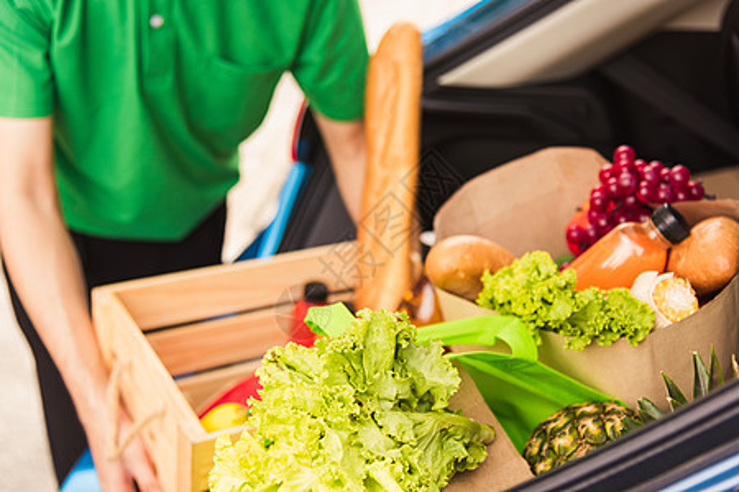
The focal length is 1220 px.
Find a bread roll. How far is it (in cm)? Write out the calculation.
Position in the image: (391, 171)
Edges: (381, 305), (401, 23)
Apparent size = sqrt((401 - 381)^2 + (305 - 23)^2) = 283 px
Real size: about 40.5 cm
Depth = focal length * real size / apparent size = 1220 * 40.5 / 283 = 174.6 cm
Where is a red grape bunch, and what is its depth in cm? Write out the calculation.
Position in the image: (628, 195)
Edges: (565, 232), (683, 166)
Apparent size = sqrt((683 - 565)^2 + (232 - 166)^2) = 135 px
Real size: about 18.5 cm
Depth = focal length * real size / apparent size = 1220 * 18.5 / 135 = 167.2 cm
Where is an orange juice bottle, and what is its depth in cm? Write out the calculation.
Position in the image: (631, 250)
Edges: (575, 286), (683, 220)
Apparent size = sqrt((683 - 575)^2 + (286 - 220)^2) = 127 px
Real size: about 16.0 cm
Depth = focal length * real size / apparent size = 1220 * 16.0 / 127 = 153.7 cm
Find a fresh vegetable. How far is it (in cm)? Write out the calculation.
Position in the image: (564, 304)
Edges: (483, 279), (651, 328)
Apparent size = sqrt((651 - 483)^2 + (328 - 279)^2) = 175 px
Real size: about 20.9 cm
Depth = focal length * real size / apparent size = 1220 * 20.9 / 175 = 145.7 cm
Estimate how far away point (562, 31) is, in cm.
233.5
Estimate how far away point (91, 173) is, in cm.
197.0
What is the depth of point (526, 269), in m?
1.52
